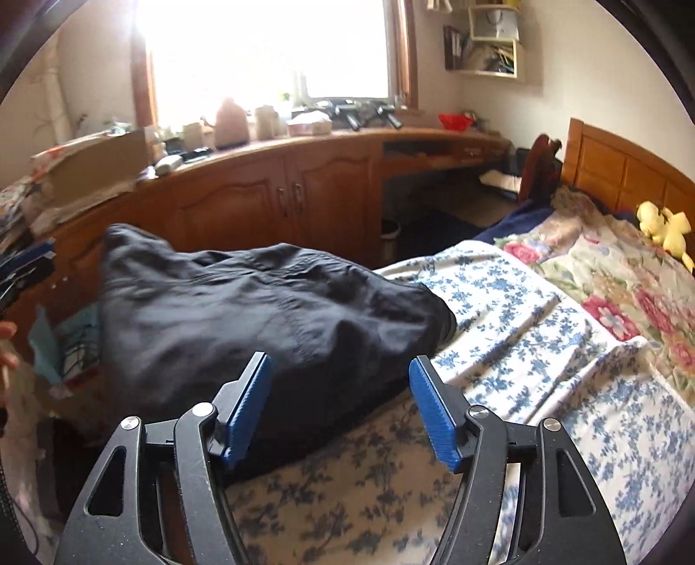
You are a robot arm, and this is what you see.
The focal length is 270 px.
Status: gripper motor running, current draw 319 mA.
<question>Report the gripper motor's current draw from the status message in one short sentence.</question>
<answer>The gripper motor's current draw is 319 mA.</answer>
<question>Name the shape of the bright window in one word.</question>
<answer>Rectangular</answer>
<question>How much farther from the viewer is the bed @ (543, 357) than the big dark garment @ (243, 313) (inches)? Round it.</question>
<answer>Approximately 4 inches.</answer>
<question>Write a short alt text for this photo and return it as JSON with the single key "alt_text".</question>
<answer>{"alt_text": "A gripper with blue pads in front of a dark garment on a bed with floral covers, with wooden cabinets and a bright window behind."}</answer>
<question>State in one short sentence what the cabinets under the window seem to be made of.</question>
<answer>The cabinets seem to be made of wood.</answer>
